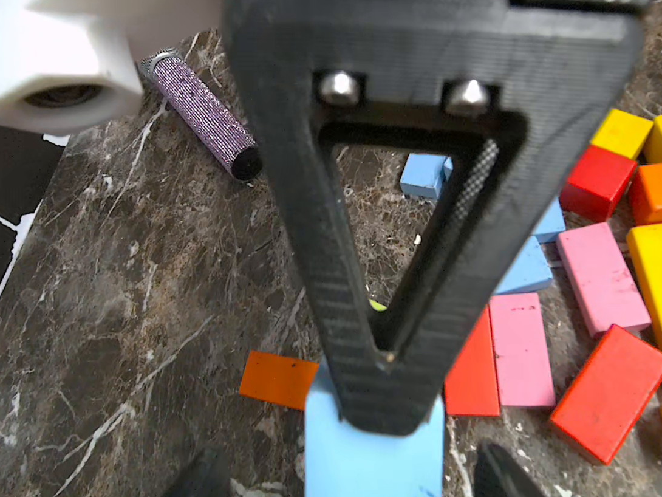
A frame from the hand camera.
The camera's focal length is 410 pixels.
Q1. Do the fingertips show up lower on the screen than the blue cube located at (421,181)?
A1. Yes.

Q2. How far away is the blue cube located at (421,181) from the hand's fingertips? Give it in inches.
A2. roughly 9.3 in

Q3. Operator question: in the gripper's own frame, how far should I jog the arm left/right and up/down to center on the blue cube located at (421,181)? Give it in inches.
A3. It's 2.3 in to the right and 0.8 in down.

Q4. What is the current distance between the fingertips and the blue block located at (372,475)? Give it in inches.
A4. 0.4 in in a straight line.

